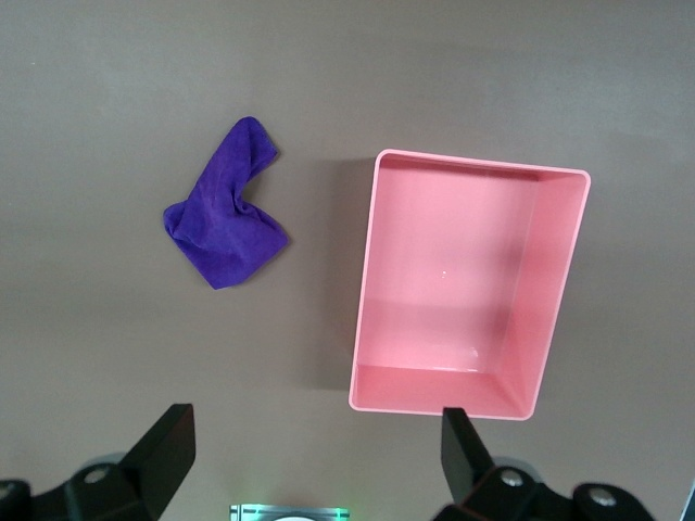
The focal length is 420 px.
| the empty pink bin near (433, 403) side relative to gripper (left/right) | right |
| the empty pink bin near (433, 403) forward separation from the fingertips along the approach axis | 14.5 in |
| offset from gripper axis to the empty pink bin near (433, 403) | right: 4.9 in, then down: 6.7 in |
